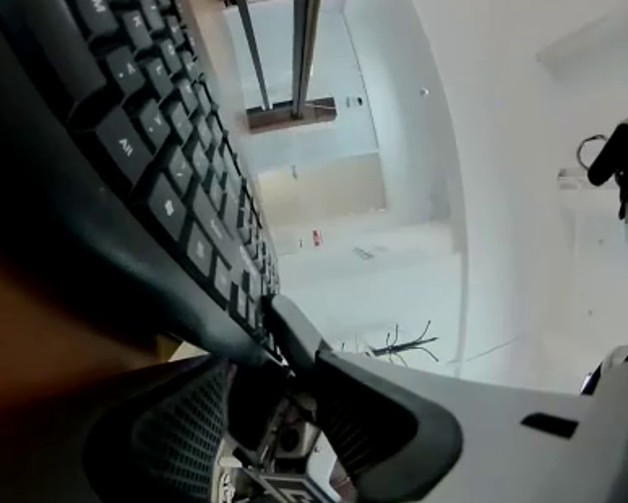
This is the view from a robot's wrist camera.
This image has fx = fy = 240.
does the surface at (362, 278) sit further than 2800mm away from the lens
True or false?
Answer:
false
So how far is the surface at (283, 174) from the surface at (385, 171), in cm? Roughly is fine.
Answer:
approximately 147cm
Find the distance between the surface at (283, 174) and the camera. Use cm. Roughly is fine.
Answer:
approximately 345cm
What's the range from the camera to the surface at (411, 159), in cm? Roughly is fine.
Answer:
approximately 334cm
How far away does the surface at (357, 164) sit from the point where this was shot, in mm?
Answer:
approximately 3528mm
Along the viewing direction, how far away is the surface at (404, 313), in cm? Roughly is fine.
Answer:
approximately 201cm
